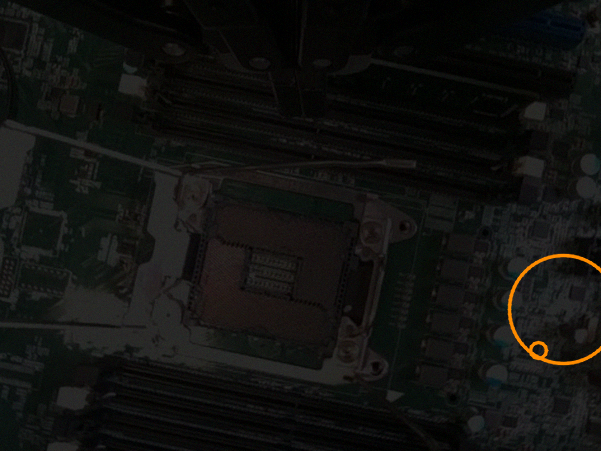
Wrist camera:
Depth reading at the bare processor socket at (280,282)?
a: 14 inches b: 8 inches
b
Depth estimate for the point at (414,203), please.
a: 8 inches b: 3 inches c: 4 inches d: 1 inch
a
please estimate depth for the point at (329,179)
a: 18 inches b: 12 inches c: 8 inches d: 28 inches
c
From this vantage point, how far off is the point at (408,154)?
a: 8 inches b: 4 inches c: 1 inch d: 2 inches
a
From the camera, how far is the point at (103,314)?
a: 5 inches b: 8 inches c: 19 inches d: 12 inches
b
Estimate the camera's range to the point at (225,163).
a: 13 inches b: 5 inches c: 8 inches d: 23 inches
c
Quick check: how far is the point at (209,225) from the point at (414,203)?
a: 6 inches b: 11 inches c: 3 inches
c
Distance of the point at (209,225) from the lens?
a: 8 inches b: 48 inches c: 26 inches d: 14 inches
a
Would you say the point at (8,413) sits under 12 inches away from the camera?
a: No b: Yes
b
